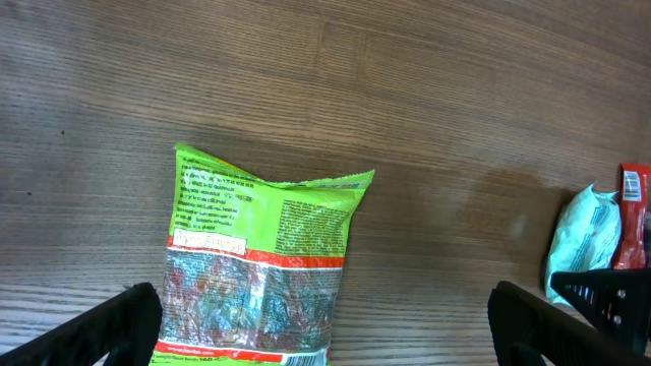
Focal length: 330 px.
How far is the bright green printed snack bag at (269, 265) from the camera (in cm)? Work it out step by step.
Real size: about 12.7 cm
Edges: (167, 254), (341, 274)
Size in pixels = sqrt((341 - 167)^2 + (274 - 254)^2) = 175 px
Depth = focal length * real size / size in pixels = 330 * 12.7 / 175 = 23.9 cm
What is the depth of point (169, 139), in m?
0.236
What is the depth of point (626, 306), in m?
0.250
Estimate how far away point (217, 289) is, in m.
0.230
